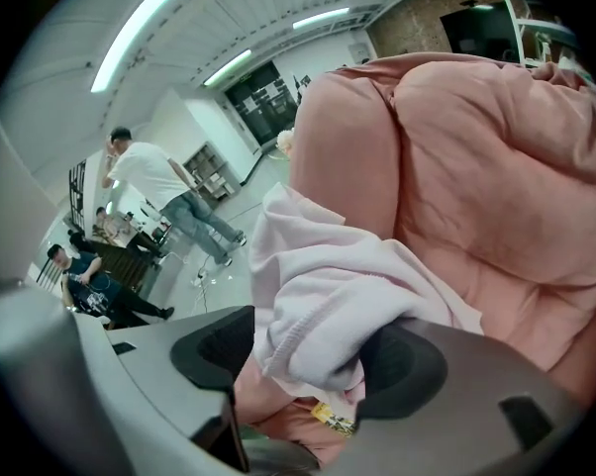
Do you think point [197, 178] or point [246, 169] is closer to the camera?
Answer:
Point [197, 178]
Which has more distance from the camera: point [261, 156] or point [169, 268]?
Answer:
Point [261, 156]
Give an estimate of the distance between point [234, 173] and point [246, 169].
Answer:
0.66 metres
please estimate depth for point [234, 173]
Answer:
3.52 metres
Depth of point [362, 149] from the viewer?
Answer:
0.16 metres
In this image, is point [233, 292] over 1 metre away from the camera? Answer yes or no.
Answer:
Yes
